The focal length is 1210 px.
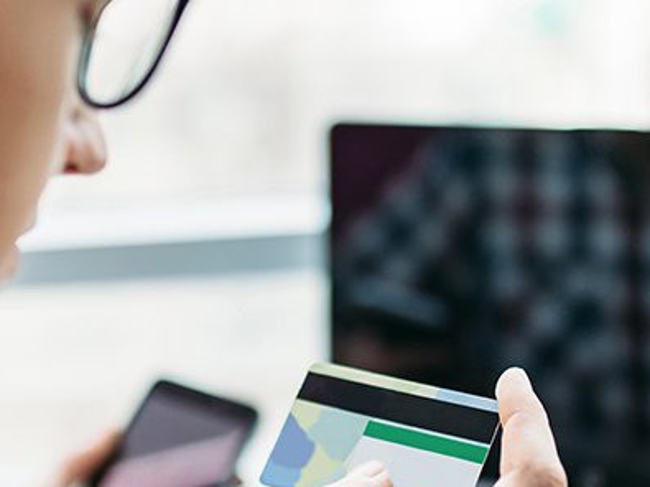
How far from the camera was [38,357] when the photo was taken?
143 cm

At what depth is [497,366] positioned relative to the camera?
0.99 m

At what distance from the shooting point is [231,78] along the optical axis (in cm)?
146

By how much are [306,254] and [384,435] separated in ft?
2.59

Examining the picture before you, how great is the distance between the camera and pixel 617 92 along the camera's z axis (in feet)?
5.04

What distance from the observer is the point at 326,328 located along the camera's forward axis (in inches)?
41.8

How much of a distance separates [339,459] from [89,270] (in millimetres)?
790

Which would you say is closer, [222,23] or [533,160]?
[533,160]

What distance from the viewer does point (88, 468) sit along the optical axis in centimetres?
86

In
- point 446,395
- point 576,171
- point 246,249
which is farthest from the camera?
point 246,249

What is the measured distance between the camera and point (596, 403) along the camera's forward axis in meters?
0.96

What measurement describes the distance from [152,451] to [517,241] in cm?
34

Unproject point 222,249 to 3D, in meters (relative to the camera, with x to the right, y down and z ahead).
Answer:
(-0.12, 0.01, 1.41)

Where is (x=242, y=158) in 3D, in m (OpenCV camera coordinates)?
(-0.10, -0.10, 1.49)

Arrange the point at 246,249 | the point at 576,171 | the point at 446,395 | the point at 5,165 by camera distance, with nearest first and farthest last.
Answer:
the point at 5,165
the point at 446,395
the point at 576,171
the point at 246,249

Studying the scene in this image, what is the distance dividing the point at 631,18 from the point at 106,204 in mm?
677

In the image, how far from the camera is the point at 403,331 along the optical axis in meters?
1.03

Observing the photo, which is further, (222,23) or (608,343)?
(222,23)

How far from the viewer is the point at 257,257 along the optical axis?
4.65 ft

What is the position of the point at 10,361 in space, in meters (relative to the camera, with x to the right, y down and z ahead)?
(-0.37, 0.14, 1.42)

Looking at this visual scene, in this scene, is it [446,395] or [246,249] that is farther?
[246,249]

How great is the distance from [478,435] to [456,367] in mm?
381

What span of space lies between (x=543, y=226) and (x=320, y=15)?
583mm
